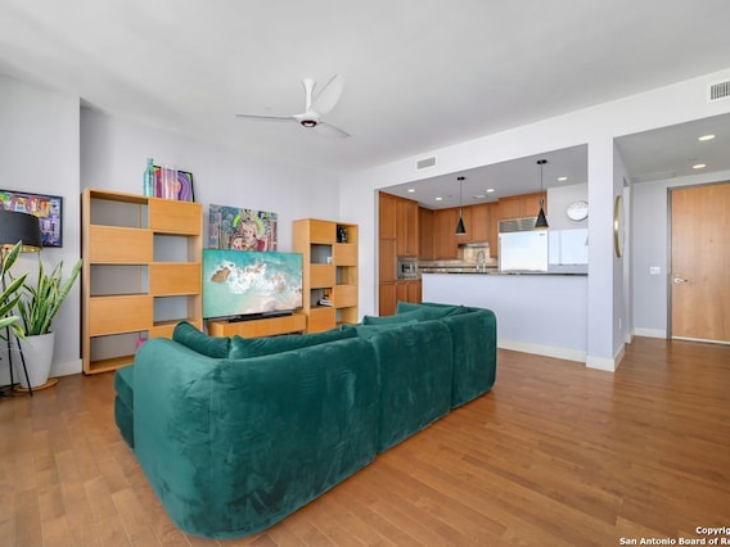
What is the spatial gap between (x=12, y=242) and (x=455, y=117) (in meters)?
4.43

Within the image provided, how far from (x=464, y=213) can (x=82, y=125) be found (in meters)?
6.67

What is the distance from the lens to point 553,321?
4.47 metres

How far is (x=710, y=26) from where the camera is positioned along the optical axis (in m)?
2.60

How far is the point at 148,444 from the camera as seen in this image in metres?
1.61

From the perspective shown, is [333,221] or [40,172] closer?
[40,172]

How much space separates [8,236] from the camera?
265 cm

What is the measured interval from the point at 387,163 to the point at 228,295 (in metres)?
3.38

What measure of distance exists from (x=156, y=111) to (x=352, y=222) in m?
3.48

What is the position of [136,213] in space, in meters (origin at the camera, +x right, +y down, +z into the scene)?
(-2.82, -0.74, 4.15)

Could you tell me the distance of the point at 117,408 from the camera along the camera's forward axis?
2.18 m

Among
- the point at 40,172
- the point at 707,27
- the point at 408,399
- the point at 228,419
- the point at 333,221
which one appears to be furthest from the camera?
the point at 333,221

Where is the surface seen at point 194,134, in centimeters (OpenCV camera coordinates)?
(-229, -187, 453)

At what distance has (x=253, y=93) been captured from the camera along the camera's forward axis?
3473mm

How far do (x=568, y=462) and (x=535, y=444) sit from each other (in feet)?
0.73

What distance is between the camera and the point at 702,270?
5294mm

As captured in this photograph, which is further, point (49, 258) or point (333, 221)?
point (333, 221)

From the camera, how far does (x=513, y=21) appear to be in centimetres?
252

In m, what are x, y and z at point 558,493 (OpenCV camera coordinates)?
(0.96, 1.09, 1.72)

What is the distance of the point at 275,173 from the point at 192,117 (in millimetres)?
1694

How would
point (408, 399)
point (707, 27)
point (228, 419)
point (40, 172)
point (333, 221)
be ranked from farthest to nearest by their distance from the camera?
point (333, 221) > point (40, 172) > point (707, 27) > point (408, 399) > point (228, 419)

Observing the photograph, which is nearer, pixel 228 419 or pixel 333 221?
pixel 228 419

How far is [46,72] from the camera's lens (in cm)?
312
